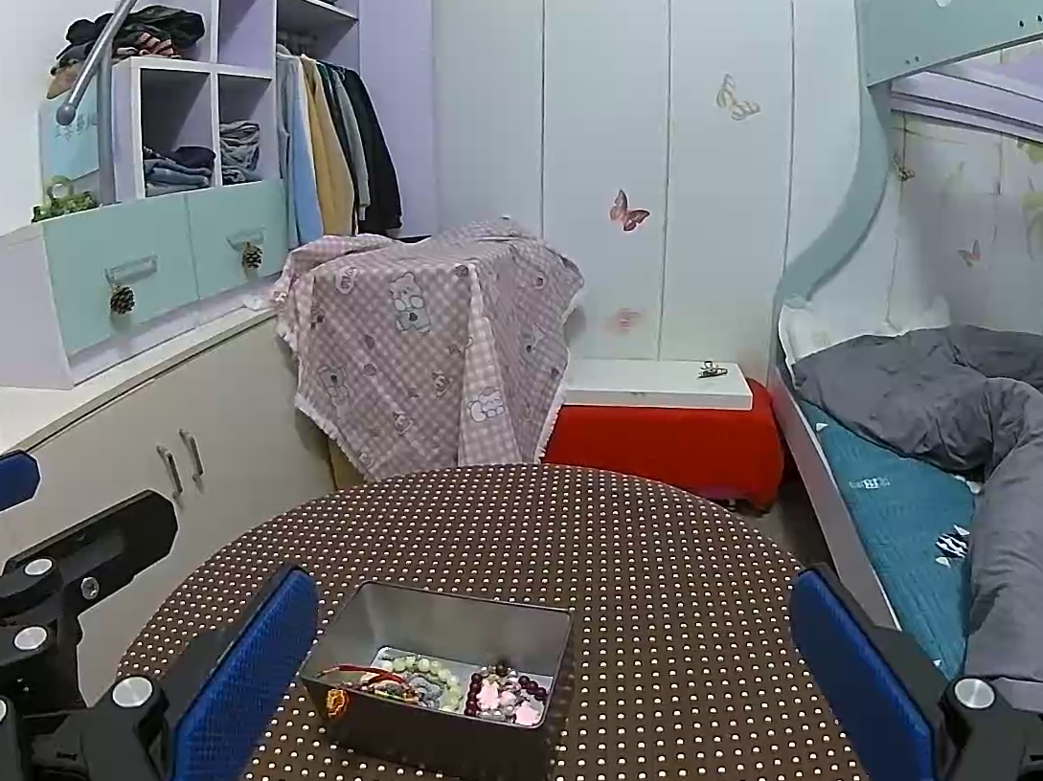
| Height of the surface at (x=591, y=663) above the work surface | 0.0 centimetres. |
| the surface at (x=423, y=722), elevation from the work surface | 5.3 centimetres. |
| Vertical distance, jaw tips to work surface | 23.1 centimetres. |
